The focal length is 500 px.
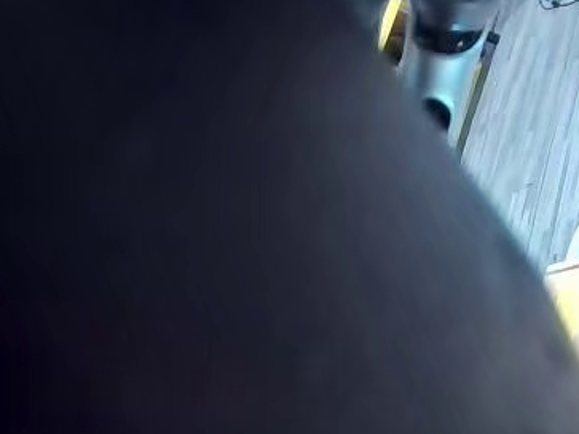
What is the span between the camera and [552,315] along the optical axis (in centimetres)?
10.3

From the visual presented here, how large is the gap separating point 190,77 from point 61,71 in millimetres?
16

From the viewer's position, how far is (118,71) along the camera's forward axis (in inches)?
2.43

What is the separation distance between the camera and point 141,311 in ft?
0.194

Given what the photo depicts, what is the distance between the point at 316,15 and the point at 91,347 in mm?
60

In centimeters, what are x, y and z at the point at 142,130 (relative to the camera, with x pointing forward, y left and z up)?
(6.3, 1.8, 1.1)

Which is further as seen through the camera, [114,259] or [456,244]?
[456,244]

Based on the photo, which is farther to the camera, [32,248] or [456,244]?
[456,244]

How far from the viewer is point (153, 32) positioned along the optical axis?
64 mm

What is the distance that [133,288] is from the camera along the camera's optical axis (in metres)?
0.060

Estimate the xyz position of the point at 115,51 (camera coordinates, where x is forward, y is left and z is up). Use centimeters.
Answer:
(6.1, 2.1, 2.0)

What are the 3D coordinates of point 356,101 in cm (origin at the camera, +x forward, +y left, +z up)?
(8.1, -1.1, 1.8)

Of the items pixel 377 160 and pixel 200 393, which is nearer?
pixel 200 393

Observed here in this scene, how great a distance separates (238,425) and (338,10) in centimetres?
6.6

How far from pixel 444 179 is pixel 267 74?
0.133ft

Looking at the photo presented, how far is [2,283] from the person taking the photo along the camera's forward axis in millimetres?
65

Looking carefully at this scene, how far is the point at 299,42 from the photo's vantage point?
0.251ft

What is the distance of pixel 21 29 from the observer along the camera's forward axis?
64mm

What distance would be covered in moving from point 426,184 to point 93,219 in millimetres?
55

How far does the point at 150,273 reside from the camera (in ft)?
0.199

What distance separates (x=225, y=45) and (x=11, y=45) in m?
0.026
